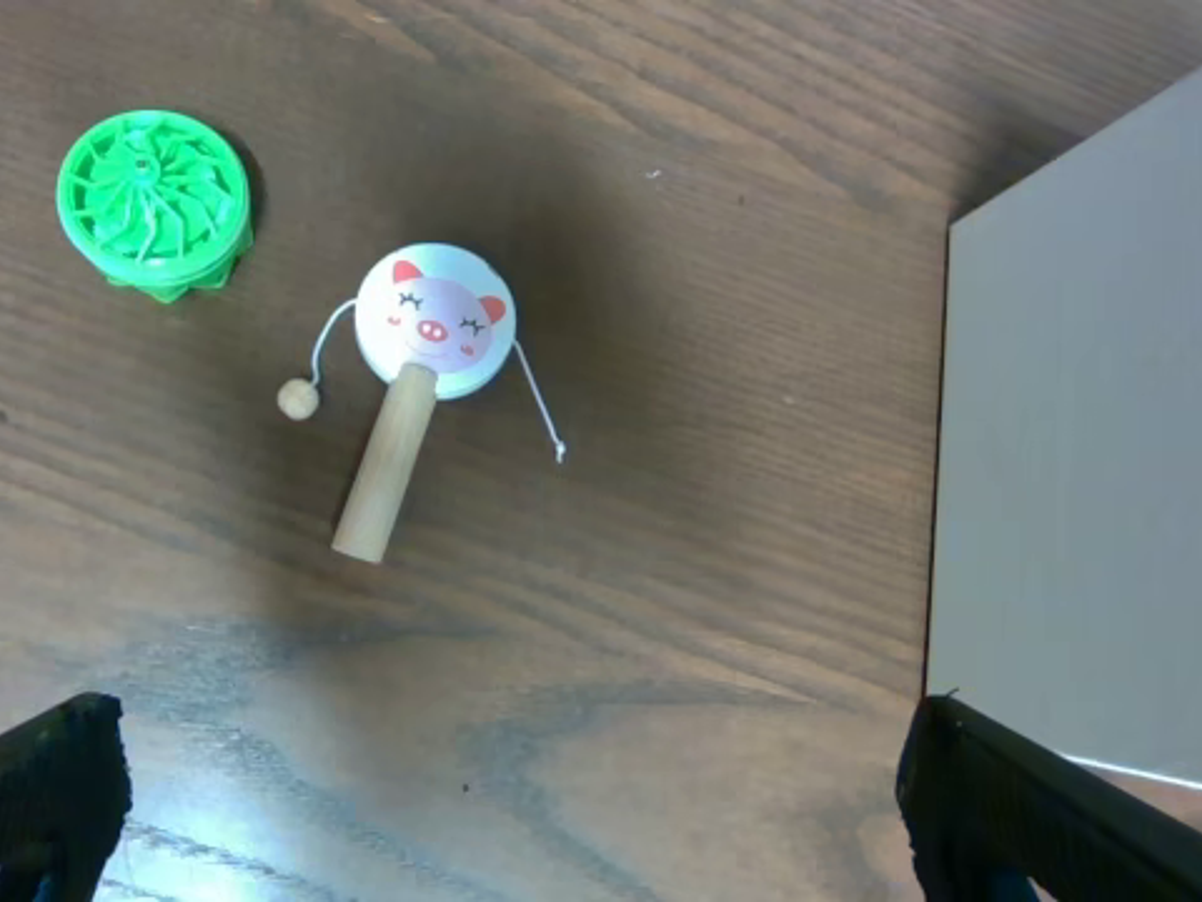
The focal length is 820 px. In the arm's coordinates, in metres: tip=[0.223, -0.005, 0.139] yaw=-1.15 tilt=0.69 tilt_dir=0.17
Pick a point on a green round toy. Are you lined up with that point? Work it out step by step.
Green round toy: at (154, 189)
Spot straight below the gripper: (395, 671)
Offset right in the image ≈ -0.074 m
Offset up in the image ≈ 0.131 m
Image right, in the arm's axes = (cos(yaw), sin(yaw)) = (cos(-1.15), sin(-1.15)) = (0.408, -0.913)
Image up, in the arm's axes = (-sin(yaw), cos(yaw)) = (0.913, 0.408)
Move = offset right × image right + offset up × image up = -0.074 × (0.408, -0.913) + 0.131 × (0.913, 0.408) = (0.089, 0.121) m
Goal = tip + move = (0.223, -0.005) + (0.089, 0.121) = (0.312, 0.116) m
Distance to move = √(0.089² + 0.121²) = 0.150 m
Lined up (within 0.02 m)? 0.150 ≥ 0.02, so no
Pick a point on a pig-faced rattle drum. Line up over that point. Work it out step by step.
Pig-faced rattle drum: at (436, 316)
Spot straight below the gripper: (395, 671)
Offset right in the image ≈ 0.008 m
Offset up in the image ≈ 0.106 m
Image right, in the arm's axes = (cos(yaw), sin(yaw)) = (cos(-1.15), sin(-1.15)) = (0.408, -0.913)
Image up, in the arm's axes = (-sin(yaw), cos(yaw)) = (0.913, 0.408)
Move = offset right × image right + offset up × image up = 0.008 × (0.408, -0.913) + 0.106 × (0.913, 0.408) = (0.100, 0.036) m
Goal = tip + move = (0.223, -0.005) + (0.100, 0.036) = (0.323, 0.031) m
Distance to move = √(0.100² + 0.036²) = 0.106 m
Lined up before moving (within 0.02 m)? 0.106 ≥ 0.02, so no
